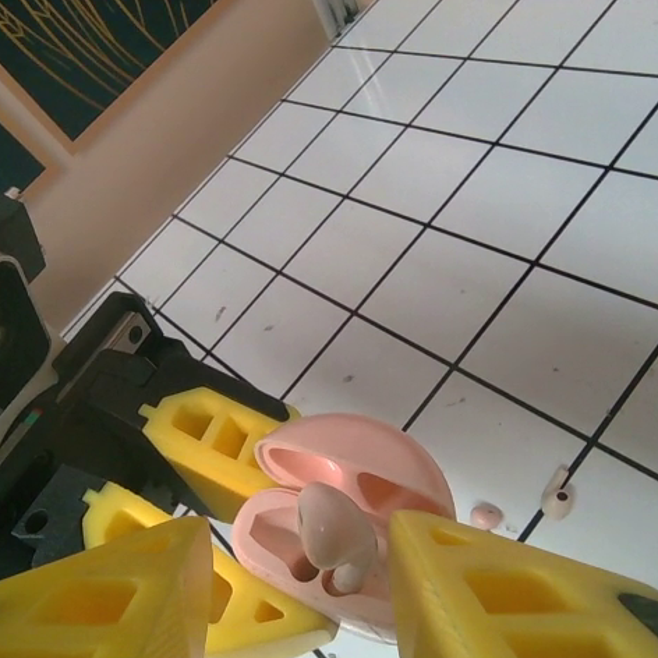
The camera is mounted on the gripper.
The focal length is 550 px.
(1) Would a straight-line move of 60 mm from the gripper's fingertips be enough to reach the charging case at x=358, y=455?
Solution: yes
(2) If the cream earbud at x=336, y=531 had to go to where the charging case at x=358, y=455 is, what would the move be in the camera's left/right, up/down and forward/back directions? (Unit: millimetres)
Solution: 6 right, 12 up, 11 forward
